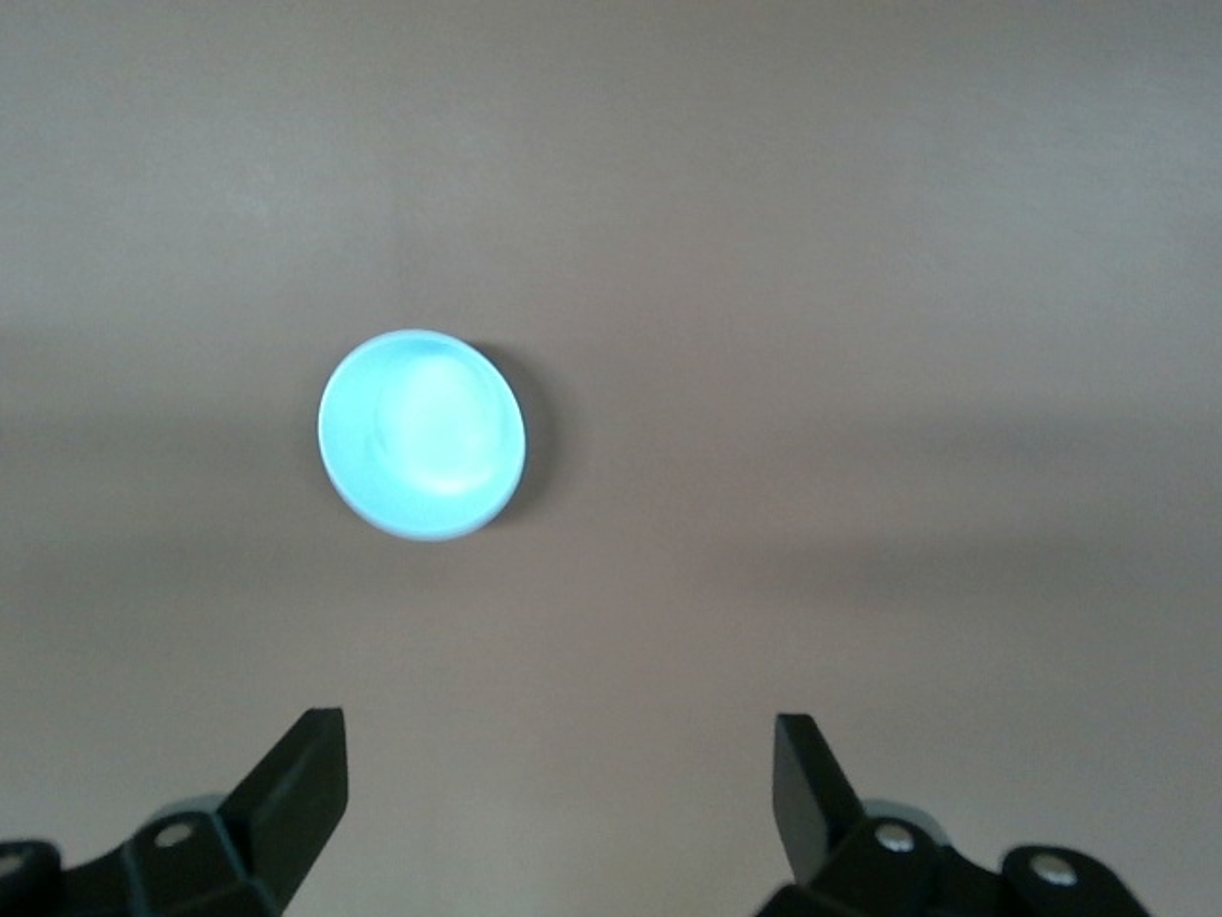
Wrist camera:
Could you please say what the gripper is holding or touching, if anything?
The gripper doesn't appear to be holding or touching anything.

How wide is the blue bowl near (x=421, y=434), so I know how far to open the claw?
About 12.4 centimeters

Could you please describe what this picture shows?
A round, light blue, open-topped container sits on a plain greyish-brown surface, with two black gripper fingers visible at the bottom of the view.

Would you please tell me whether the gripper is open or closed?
The gripper is open.

